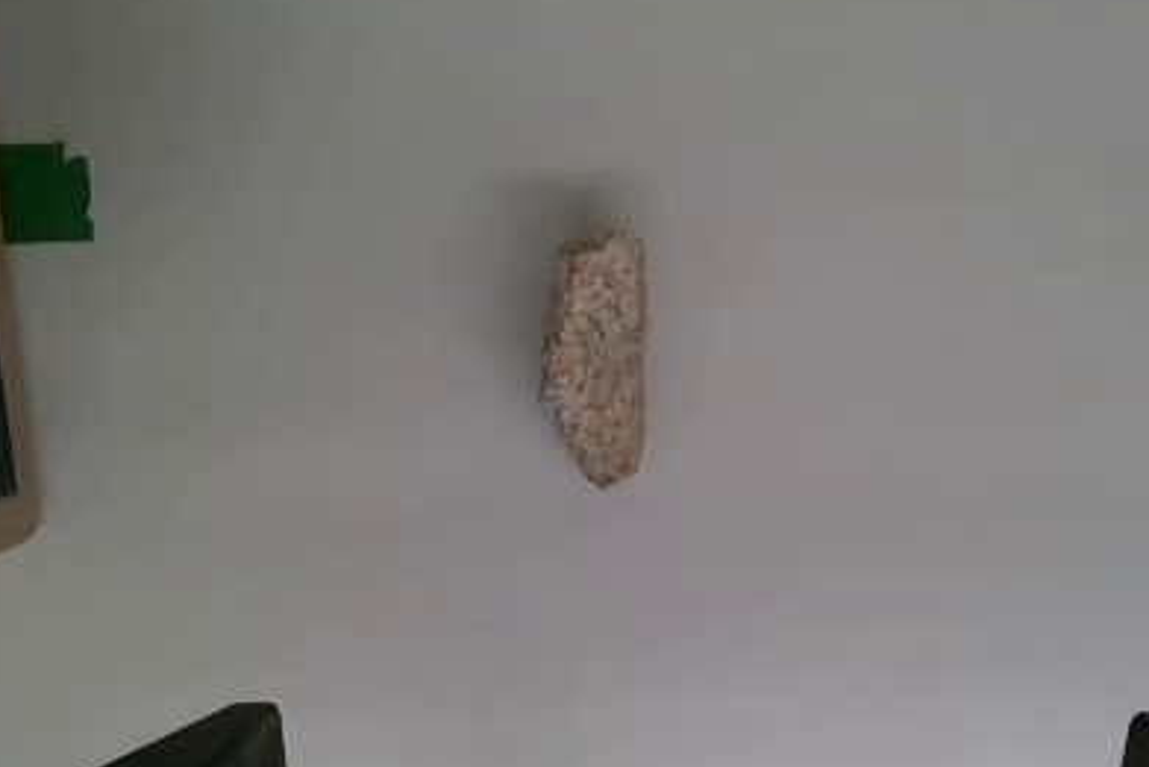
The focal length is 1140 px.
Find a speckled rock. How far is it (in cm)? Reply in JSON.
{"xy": [598, 310], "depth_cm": 28.9}
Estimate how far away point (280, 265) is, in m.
0.313
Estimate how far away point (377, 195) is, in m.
0.313
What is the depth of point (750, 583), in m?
0.342
